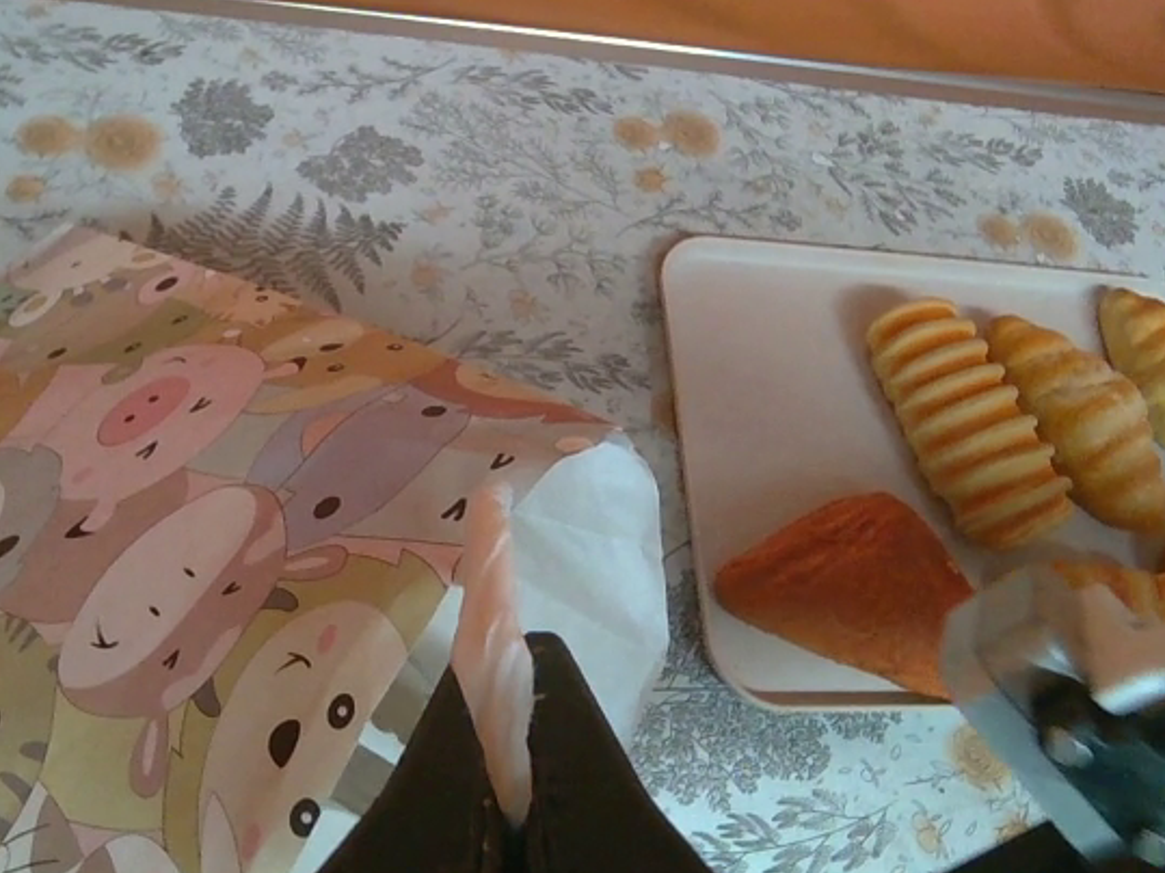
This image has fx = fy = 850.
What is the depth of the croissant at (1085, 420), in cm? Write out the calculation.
Actual span ~ 5.3 cm
Edge pixels: (1050, 441), (1138, 391)
Apparent span = sqrt((1138 - 1050)**2 + (441 - 391)**2) = 101 px
Distance = focal length * actual span / apparent span = 850 * 5.3 / 101 = 44.6 cm
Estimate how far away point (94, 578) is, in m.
0.178
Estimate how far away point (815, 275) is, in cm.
52.4
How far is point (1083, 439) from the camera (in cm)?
45.6
